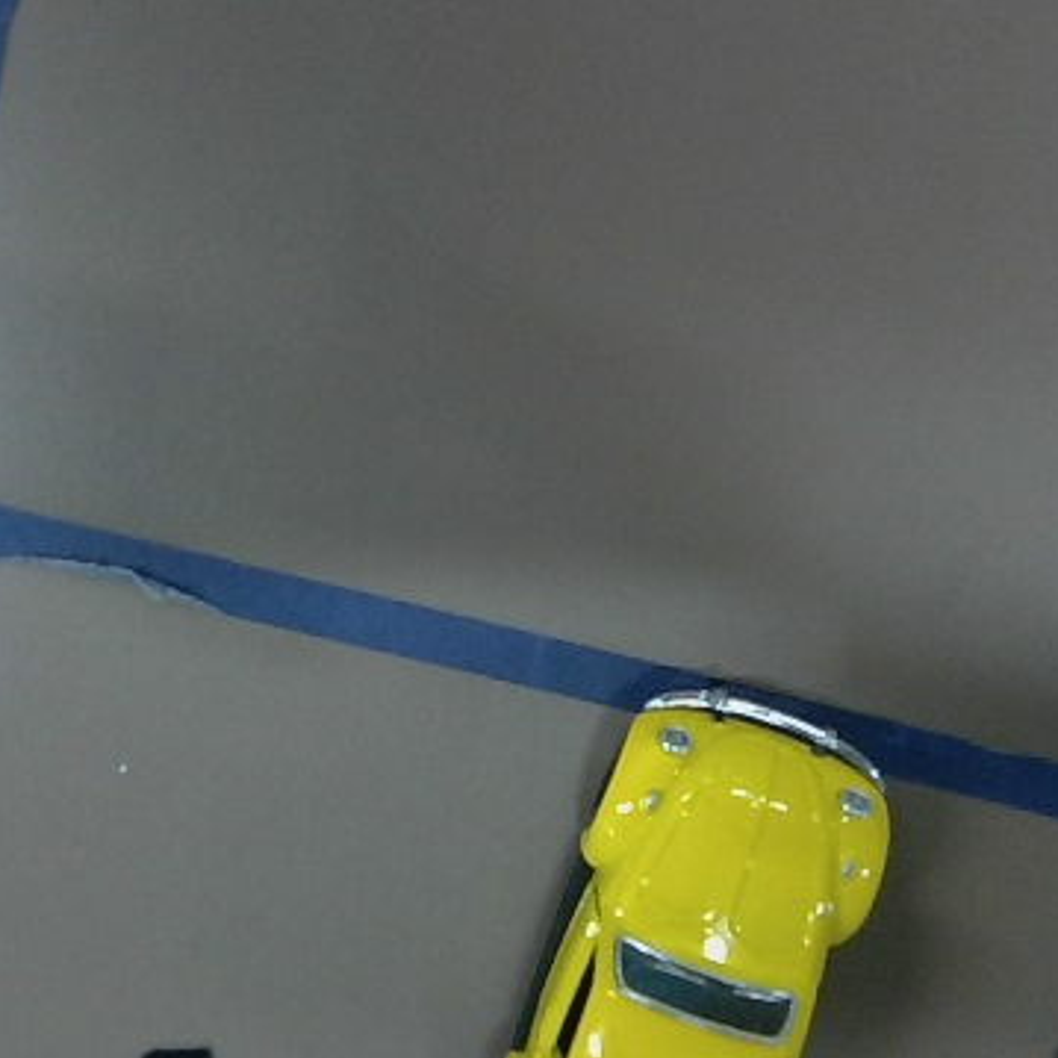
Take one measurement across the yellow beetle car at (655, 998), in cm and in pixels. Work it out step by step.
Real size ≈ 4.4 cm
Edge pixels: (549, 956), (798, 1056)
Apparent size = √((798 - 549)² + (1056 - 956)²) = 268 px
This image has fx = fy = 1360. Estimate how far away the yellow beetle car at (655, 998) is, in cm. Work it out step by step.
Depth = focal length × real size / apparent size = 1360 × 4.4 / 268 = 22.3 cm
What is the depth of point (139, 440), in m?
0.233
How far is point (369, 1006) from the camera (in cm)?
24.7
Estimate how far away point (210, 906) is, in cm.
24.5
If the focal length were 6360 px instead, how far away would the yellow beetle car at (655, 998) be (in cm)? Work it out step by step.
Depth = focal length × real size / apparent size = 6360 × 4.4 / 268 = 104.4 cm
